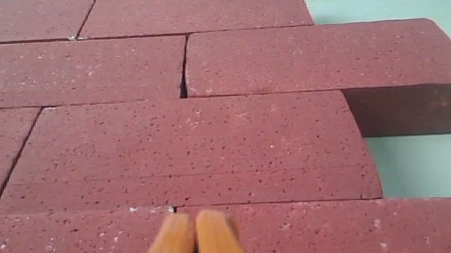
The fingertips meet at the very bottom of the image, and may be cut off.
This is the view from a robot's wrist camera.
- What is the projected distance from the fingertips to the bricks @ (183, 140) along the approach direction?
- About 21.7 centimetres.
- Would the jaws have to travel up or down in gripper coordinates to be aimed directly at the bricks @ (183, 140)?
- Down.
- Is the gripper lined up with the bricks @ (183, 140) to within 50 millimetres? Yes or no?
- no
